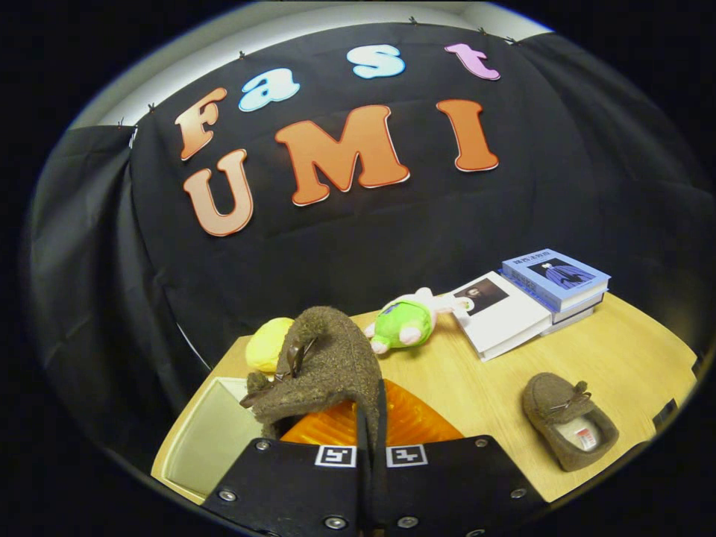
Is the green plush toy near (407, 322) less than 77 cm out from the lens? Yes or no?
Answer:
yes
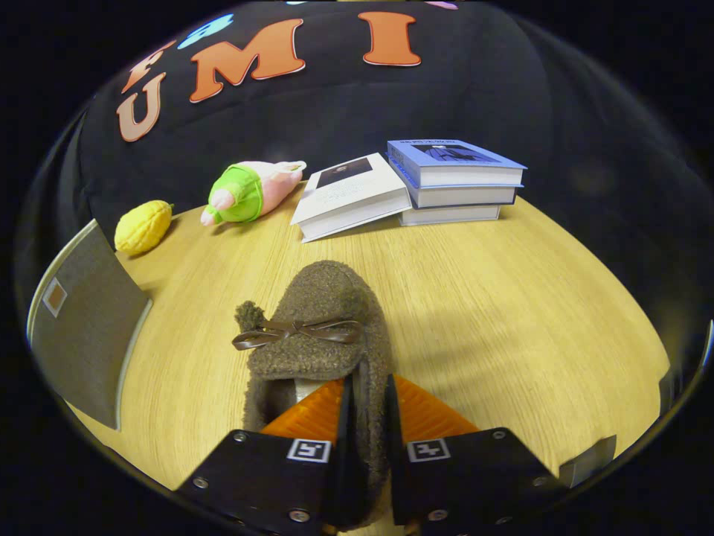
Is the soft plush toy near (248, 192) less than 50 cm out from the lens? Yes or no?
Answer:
yes
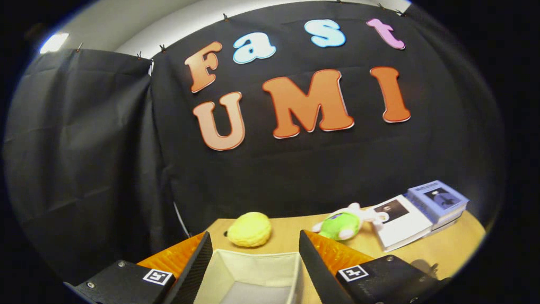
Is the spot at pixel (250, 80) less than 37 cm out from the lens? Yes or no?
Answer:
no
